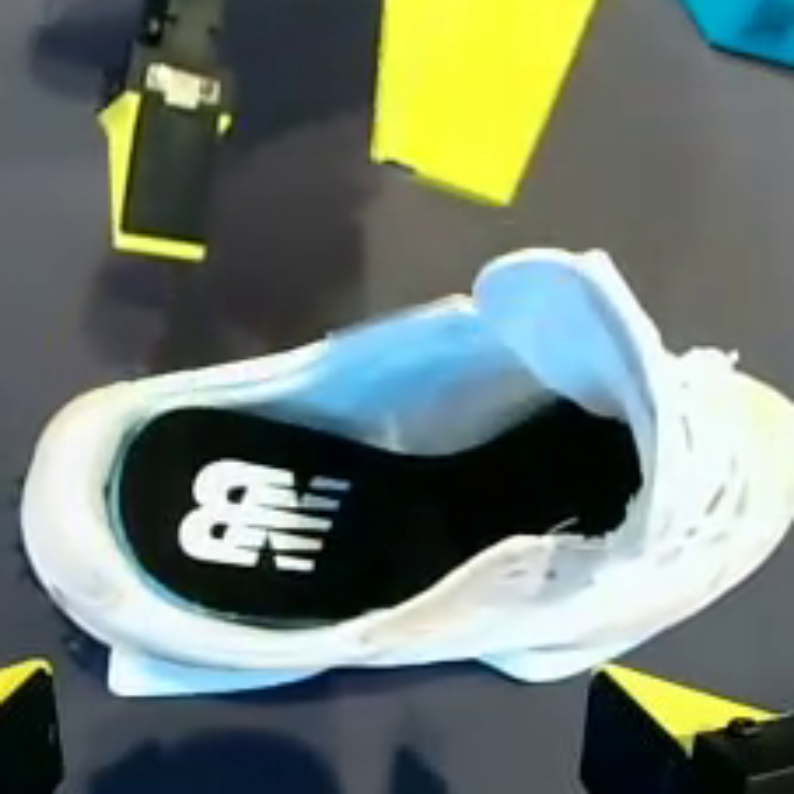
In the real world, how wide is the shoe at (341, 512)?
=> 9.2cm
Find the depth of the insole.
=> 20.3cm
Tell me the distance from the viewpoint to the shoe at (341, 512).
=> 22.0cm
